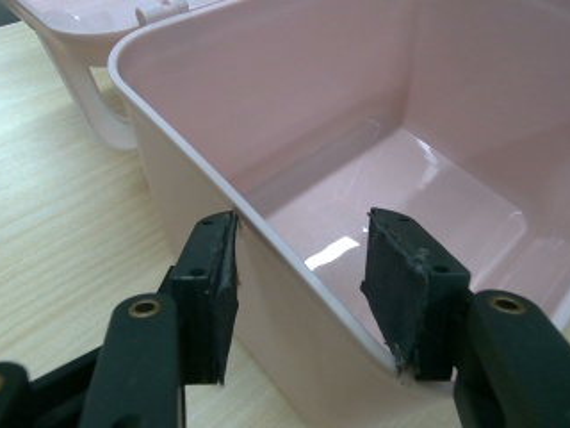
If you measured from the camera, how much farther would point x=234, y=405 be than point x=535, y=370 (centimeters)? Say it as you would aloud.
Thirteen centimetres

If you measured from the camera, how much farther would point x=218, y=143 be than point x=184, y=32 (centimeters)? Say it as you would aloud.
Five centimetres

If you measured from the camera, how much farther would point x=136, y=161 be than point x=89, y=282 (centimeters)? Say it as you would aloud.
Six centimetres

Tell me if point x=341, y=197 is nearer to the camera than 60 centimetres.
Yes

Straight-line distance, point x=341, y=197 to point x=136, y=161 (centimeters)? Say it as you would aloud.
Fifteen centimetres

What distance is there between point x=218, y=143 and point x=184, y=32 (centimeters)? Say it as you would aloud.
Seven centimetres

